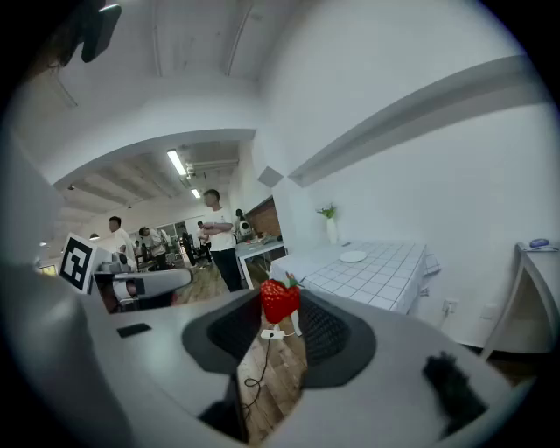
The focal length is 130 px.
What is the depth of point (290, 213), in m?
1.432
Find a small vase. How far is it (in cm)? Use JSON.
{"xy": [329, 227], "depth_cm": 108.1}
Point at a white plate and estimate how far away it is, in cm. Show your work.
Pixel: (353, 256)
Edges: (339, 256), (366, 256)
Size in the image = 366 − 339 = 27 px
Physical size ≈ 14.8 cm
Distance = focal length × physical size ÷ size in the image = 130 × 14.8 ÷ 27 = 71.3 cm
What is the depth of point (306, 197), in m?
1.423
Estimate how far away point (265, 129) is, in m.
1.344
